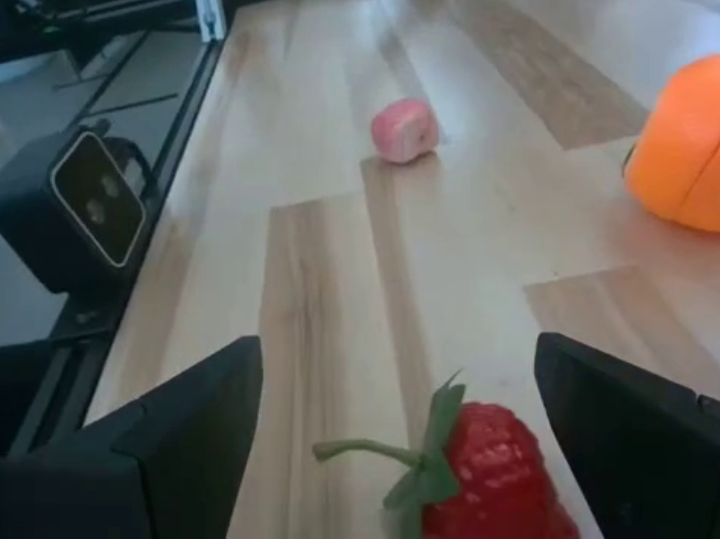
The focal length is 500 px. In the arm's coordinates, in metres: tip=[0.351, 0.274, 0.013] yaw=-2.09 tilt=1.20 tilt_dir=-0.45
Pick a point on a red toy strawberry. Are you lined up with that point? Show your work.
Red toy strawberry: pixel (475, 491)
Going straight down, the gripper lands at: (413, 419)
Gap right in the picture ≈ 0.011 m
Gap up in the picture ≈ -0.027 m
Picture right, in the arm's axes = (cos(yaw), sin(yaw)) = (cos(-2.09), sin(-2.09)) = (-0.496, -0.868)
Picture up, in the arm's axes = (-sin(yaw), cos(yaw)) = (0.868, -0.496)
Move = gap right × picture right + gap up × picture up = 0.011 × (-0.496, -0.868) + (-0.027) × (0.868, -0.496) = (-0.029, 0.004) m
Goal = tip + move = (0.351, 0.274) + (-0.029, 0.004) = (0.322, 0.278) m
Distance to move = √((-0.029)² + 0.004²) = 0.029 m
Lined up (within 0.02 m)? 0.029 ≥ 0.02, so no
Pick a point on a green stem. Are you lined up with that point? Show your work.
Green stem: pixel (326, 449)
Going straight down, the gripper lands at: (413, 419)
Gap right in the picture ≈ -0.022 m
Gap up in the picture ≈ -0.007 m
Picture right, in the arm's axes = (cos(yaw), sin(yaw)) = (cos(-2.09), sin(-2.09)) = (-0.496, -0.868)
Picture up, in the arm's axes = (-sin(yaw), cos(yaw)) = (0.868, -0.496)
Move = gap right × picture right + gap up × picture up = -0.022 × (-0.496, -0.868) + (-0.007) × (0.868, -0.496) = (0.005, 0.023) m
Goal = tip + move = (0.351, 0.274) + (0.005, 0.023) = (0.356, 0.297) m
Distance to move = √(0.005² + 0.023²) = 0.024 m
Lined up (within 0.02 m)? 0.024 ≥ 0.02, so no
